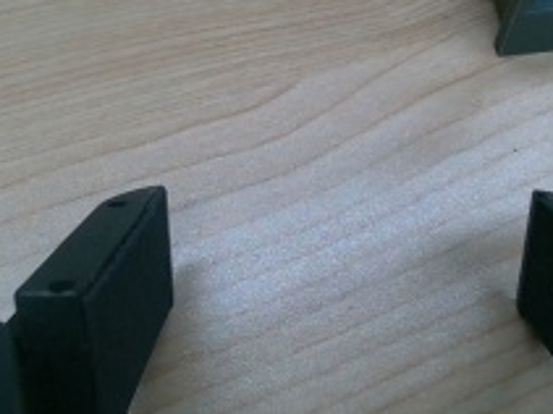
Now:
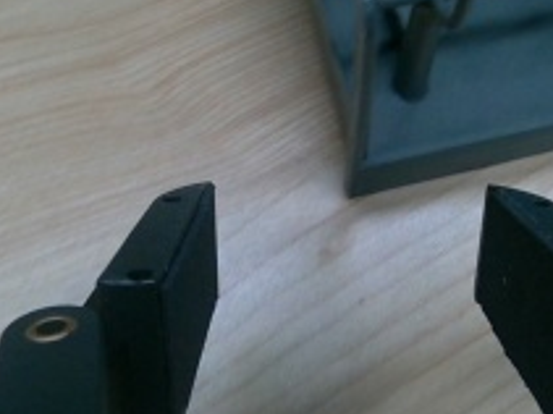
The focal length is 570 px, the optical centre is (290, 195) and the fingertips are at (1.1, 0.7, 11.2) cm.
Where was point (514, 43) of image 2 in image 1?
out of view
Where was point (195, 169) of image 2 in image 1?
[336, 15]
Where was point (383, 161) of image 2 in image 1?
[542, 20]
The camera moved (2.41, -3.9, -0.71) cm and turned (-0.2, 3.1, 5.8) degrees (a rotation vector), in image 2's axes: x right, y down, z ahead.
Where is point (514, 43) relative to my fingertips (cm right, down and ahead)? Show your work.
In image 1: out of view, so can't triangulate
Estimated depth ≈ 15.5 cm
Right of the camera = (x - centre x) * depth / focal length = (514 - 290) * 15.5 / 570 = 6.1 cm
Down from the camera = (y - centre y) * depth / focal length = (43 - 195) * 15.5 / 570 = -4.1 cm
Offset = (right, down, depth) - fingertips = (6.1, -4.1, 15.5) - (1.1, 0.7, 11.2) = (5.0, -4.8, 4.3) cm
Would closing now pinch that exact spot? no
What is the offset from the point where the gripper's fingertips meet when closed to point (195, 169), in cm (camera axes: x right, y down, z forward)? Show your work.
In image 1: (336, 15)
Lens distortion: small
Corrected for the turn = (336, 15) rotated by (0.2, -3.1, -5.8) degrees = (287, 11)
Parallax in y = 11 - 169 = -158 px
Pixels from centre = 11 - 195 = -184 px
Depth = (focal length * move down - pixels from centre * move ahead) / parallax = (570 * (-3.9) - (-184) * (-0.71)) / (-158) = (-2223 - 130.64) / (-158) = -2353.64 / (-158) = 14.9 cm
Right of the camera = (x - centre x) * depth / focal length = (195 - 290) * 14.9 / 570 = -2.5 cm
Down from the camera = (y - centre y) * depth / focal length = (169 - 195) * 14.9 / 570 = -0.7 cm
Offset = (right, down, depth) - fingertips = (-2.5, -0.7, 14.9) - (1.1, 0.7, 11.2) = (-3.6, -1.4, 3.7) cm
Would closing now pinch that exact spot? no
